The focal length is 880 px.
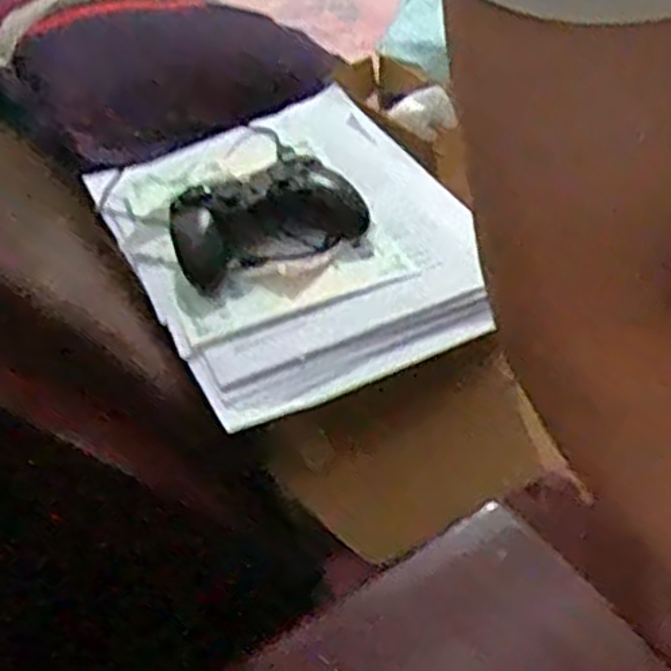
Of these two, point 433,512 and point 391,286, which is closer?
point 391,286

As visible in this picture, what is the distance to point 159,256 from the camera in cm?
73.4

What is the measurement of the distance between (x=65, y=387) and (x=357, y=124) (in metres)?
0.391

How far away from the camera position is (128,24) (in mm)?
1125

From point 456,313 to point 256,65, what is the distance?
80.1 cm

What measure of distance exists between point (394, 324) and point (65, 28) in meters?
0.574

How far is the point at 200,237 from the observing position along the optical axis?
70.4 cm

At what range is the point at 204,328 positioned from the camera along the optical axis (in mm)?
661

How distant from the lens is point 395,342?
640mm

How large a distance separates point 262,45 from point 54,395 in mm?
876

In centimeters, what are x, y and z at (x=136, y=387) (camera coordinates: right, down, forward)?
(-13.4, 3.7, 62.8)

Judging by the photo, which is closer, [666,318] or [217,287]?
[666,318]

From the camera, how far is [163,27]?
3.870ft

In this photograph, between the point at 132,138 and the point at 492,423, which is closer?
the point at 492,423

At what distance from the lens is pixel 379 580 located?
1.929ft

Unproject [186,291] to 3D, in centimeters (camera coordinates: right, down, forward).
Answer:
(-10.9, -3.1, 69.1)

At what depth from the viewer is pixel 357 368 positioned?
624 millimetres

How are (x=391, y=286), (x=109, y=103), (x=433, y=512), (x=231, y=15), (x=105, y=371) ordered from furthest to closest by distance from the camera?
(x=231, y=15), (x=109, y=103), (x=433, y=512), (x=391, y=286), (x=105, y=371)

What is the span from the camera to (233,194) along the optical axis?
72.2cm

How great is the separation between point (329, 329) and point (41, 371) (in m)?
0.195

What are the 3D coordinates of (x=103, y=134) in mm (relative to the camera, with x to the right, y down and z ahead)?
(-269, -234, 1125)

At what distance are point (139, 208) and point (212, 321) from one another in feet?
0.563

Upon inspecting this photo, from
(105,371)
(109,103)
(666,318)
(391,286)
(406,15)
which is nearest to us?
(666,318)
